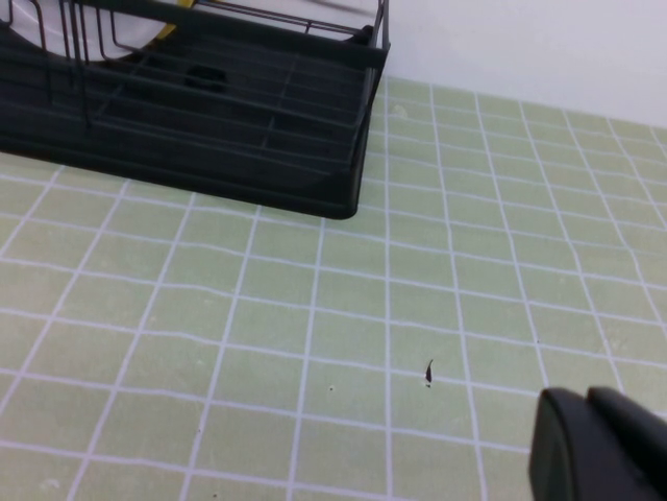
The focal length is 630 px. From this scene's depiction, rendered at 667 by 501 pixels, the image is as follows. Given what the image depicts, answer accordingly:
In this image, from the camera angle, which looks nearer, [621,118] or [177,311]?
[177,311]

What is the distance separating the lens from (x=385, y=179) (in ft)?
1.778

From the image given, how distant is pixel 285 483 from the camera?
32.6 centimetres

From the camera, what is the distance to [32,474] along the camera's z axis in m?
0.306

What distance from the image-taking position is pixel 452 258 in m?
0.482

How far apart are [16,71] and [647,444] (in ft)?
1.835

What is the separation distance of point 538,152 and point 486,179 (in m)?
0.088

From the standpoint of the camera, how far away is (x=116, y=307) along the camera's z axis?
1.272 feet

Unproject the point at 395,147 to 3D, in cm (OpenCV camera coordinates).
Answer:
(5.9, -10.7, 58.1)

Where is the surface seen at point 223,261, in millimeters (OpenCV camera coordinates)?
(-74, -2, 433)

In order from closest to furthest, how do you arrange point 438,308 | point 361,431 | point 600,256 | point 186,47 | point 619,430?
point 619,430 < point 361,431 < point 438,308 < point 600,256 < point 186,47

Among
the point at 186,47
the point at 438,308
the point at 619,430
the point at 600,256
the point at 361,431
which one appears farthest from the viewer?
the point at 186,47

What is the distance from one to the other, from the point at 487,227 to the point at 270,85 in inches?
9.52

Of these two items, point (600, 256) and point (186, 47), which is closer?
point (600, 256)

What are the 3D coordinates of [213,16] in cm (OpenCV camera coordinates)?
(-7.2, -15.1, 38.7)

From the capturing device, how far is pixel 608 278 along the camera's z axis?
499 mm

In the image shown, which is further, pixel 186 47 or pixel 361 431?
pixel 186 47

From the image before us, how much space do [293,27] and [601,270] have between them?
424mm

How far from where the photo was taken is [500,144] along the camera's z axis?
2.034 feet

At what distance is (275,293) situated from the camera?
42.1 centimetres

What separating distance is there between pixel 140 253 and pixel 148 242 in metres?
0.012

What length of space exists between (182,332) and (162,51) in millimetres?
332

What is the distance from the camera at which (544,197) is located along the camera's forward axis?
1.855 feet
